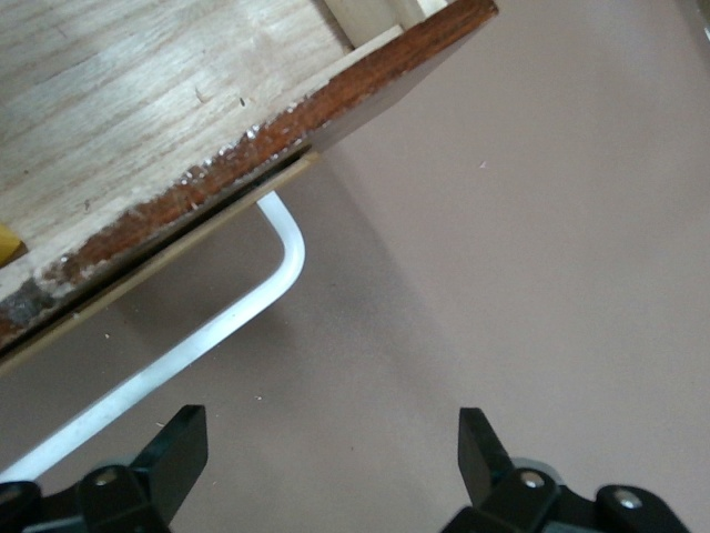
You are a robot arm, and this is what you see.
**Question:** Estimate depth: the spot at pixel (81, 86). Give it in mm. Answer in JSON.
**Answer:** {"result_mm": 161}

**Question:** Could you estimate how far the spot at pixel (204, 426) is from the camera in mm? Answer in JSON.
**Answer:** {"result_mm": 155}

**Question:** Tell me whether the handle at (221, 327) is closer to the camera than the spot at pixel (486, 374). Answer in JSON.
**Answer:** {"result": true}

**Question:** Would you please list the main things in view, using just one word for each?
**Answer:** Drawer, handle, floor, gripper

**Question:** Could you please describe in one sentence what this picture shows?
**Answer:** A wooden drawer or box with a worn brown edge and a white bar-shaped handle is seen from above over a plain greyish floor, with two black gripper fingers at the bottom of the view.

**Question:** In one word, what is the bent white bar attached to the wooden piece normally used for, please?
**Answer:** Pulling

